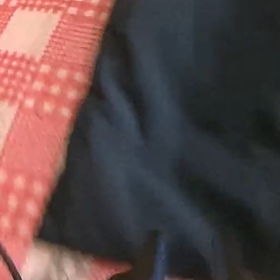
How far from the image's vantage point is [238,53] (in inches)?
6.52

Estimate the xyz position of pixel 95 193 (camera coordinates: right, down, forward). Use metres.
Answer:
(-0.021, 0.025, 0.159)

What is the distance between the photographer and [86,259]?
0.157 meters

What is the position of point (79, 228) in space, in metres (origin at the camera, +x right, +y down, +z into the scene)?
(-0.030, 0.042, 0.158)

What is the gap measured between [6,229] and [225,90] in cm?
13.4

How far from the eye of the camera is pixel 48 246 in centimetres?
16.0

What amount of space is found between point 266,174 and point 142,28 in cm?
9.9

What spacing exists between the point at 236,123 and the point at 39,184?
0.105 metres

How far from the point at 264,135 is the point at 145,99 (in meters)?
0.062

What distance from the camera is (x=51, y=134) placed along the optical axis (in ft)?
0.580

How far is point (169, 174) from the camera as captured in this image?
6.38 inches

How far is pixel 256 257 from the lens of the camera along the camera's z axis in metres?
0.148

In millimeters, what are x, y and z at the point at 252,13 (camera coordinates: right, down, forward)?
(59, -68, 166)

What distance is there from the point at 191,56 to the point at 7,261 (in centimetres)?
14.3

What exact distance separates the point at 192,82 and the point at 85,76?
6.0 centimetres

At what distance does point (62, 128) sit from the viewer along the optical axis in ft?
0.583

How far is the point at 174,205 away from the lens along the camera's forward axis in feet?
0.516

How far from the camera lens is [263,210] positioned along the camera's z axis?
15.0 centimetres
